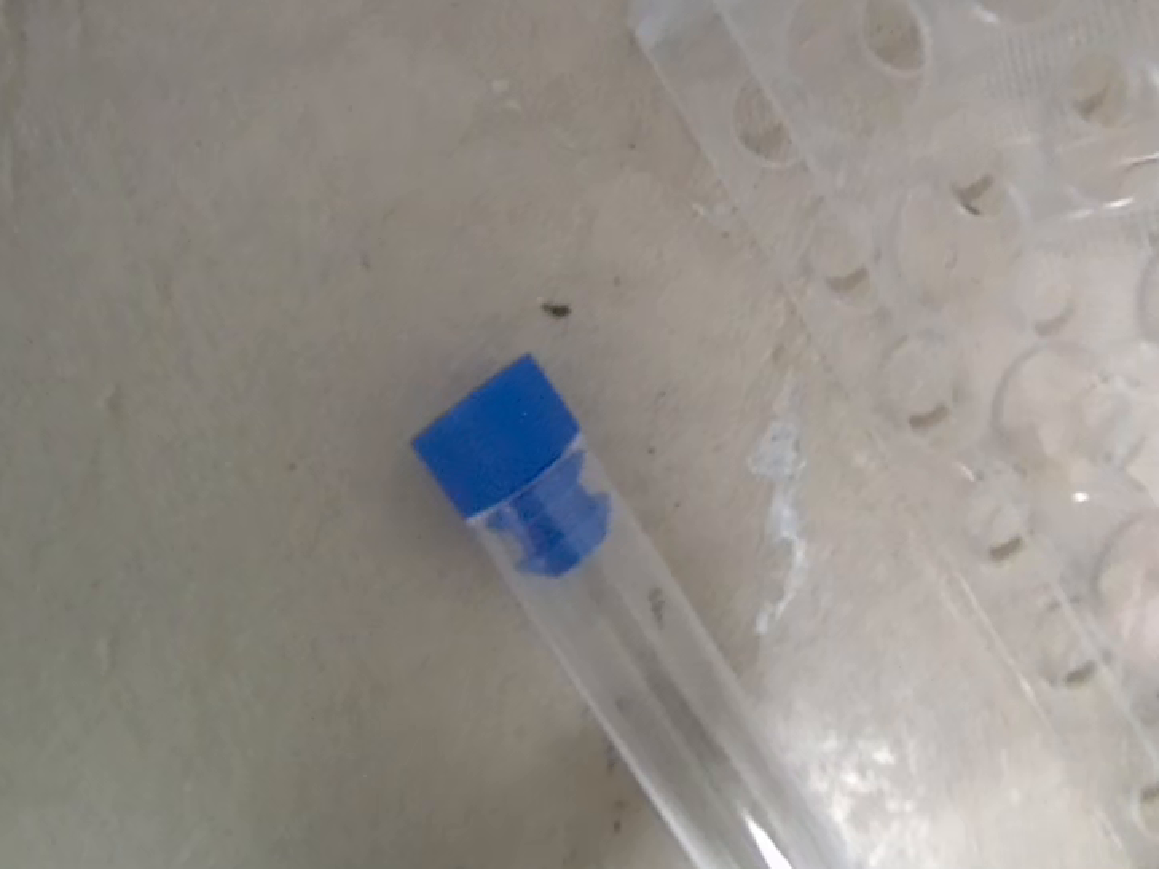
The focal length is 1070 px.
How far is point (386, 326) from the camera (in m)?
0.120
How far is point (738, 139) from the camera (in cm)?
12.7
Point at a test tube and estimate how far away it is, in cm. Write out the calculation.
Pixel: (675, 710)
Edges: (683, 849), (787, 780)
Span in pixels = √((787 - 683)² + (849 - 780)²) = 125 px
Physical span ≈ 1.5 cm
Distance from the camera = focal length · physical span / span in pixels = 1070 · 1.5 / 125 = 12.8 cm
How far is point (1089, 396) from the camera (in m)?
0.139
